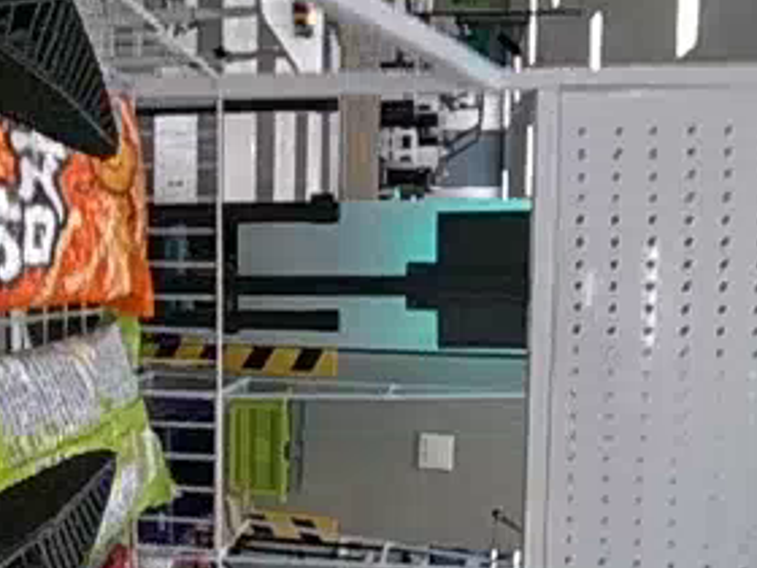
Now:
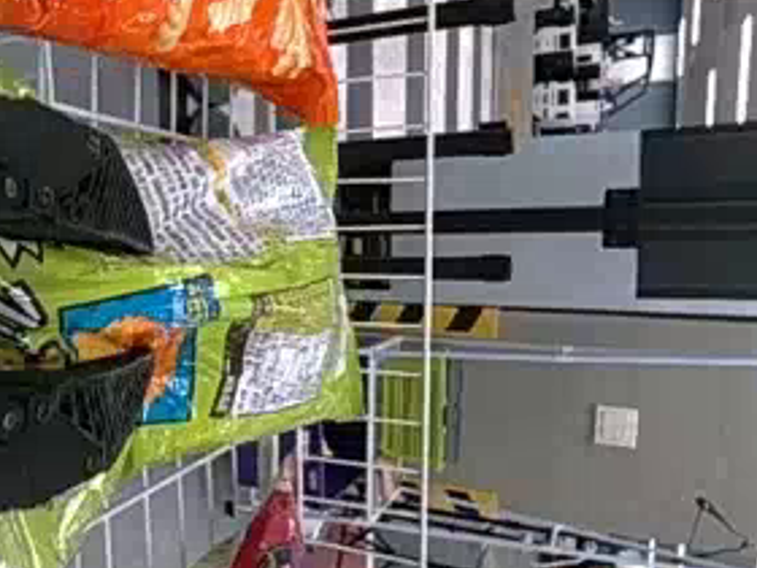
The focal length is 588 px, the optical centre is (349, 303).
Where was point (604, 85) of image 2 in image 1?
[442, 132]
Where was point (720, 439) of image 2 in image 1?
[517, 458]
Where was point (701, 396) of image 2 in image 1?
[502, 422]
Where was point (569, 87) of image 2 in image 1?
[411, 133]
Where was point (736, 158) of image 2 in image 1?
[506, 240]
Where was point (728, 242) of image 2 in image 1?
[502, 305]
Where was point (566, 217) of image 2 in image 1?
[377, 284]
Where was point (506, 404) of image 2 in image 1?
[345, 436]
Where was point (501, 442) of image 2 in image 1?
[341, 471]
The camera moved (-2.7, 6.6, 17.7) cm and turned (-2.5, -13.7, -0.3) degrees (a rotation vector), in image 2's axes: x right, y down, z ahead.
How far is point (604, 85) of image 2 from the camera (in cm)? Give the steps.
Match in image 1: (442, 132)
Lens distortion: small
With the camera's turn undone = (442, 132) rotated by (2.5, 13.7, 0.3) degrees = (598, 91)
Parallax in x = 598 - 604 = -6 px, too small to triangulate
Depth ≈ 805.1 cm
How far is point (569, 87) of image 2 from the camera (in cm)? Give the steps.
Match in image 1: (411, 133)
Lens distortion: small
With the camera's turn undone = (411, 133) rotated by (2.5, 13.7, 0.3) degrees = (563, 95)
Parallax in y = 95 - 87 = 8 px, too small to triangulate
Depth ≈ 814.3 cm
